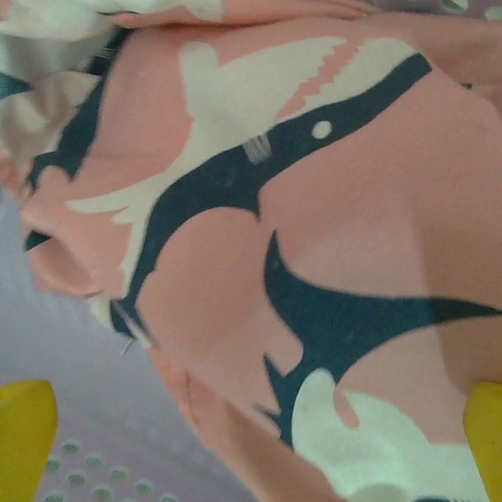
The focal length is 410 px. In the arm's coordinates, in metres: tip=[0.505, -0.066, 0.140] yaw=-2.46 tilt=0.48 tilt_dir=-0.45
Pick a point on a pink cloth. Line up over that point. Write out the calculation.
Pink cloth: pixel (340, 209)
Going straight down, the gripper lands at: (277, 374)
Offset right in the picture ≈ 0.018 m
Offset up in the picture ≈ 0.045 m
Picture right, in the arm's axes = (cos(yaw), sin(yaw)) = (cos(-2.46), sin(-2.46)) = (-0.777, -0.630)
Picture up, in the arm's axes = (-sin(yaw), cos(yaw)) = (0.630, -0.777)
Move = offset right × picture right + offset up × picture up = 0.018 × (-0.777, -0.630) + 0.045 × (0.630, -0.777) = (0.014, -0.046) m
Target = tip + move = (0.505, -0.066) + (0.014, -0.046) = (0.519, -0.112) m
Distance to move = √(0.014² + (-0.046)²) = 0.048 m
Lined up before moving (within 0.02 m)? 0.048 ≥ 0.02, so no
